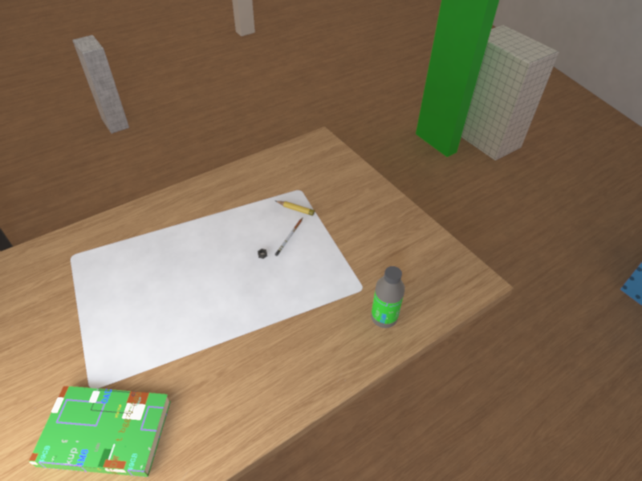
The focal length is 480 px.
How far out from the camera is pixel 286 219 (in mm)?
1108

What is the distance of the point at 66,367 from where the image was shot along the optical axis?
2.796ft

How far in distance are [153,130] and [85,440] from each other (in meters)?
2.22

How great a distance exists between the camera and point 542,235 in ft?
7.19

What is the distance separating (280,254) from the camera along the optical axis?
103.6 cm

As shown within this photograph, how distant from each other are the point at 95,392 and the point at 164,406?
4.65 inches

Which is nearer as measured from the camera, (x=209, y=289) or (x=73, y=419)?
(x=73, y=419)

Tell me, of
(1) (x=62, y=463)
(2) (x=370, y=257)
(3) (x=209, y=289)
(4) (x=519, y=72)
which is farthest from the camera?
(4) (x=519, y=72)

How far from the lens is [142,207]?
1.13m

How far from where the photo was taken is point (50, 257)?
101.9cm

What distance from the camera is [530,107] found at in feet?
7.88

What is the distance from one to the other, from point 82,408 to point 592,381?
5.434 ft

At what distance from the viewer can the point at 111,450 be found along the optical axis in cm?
73.3

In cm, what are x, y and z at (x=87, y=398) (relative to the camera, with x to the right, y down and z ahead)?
(-38.0, 25.8, 78.7)

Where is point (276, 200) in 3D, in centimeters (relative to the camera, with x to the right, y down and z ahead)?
(-10.4, -9.3, 113.5)

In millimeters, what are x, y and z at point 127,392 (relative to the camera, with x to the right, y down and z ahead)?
(-317, 250, 796)

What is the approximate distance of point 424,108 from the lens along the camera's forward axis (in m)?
2.55

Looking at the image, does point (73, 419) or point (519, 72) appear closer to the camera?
point (73, 419)

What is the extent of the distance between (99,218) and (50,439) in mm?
512

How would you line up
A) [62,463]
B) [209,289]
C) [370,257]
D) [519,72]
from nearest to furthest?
[62,463] < [209,289] < [370,257] < [519,72]

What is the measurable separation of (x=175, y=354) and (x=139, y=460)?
193mm

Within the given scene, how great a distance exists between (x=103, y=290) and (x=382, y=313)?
0.55 meters
